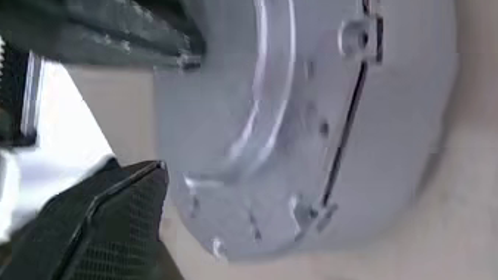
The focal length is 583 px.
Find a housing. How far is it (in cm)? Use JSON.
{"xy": [400, 79], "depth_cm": 10.6}
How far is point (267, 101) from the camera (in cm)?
11.3
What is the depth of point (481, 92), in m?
0.119
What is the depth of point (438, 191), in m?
0.129
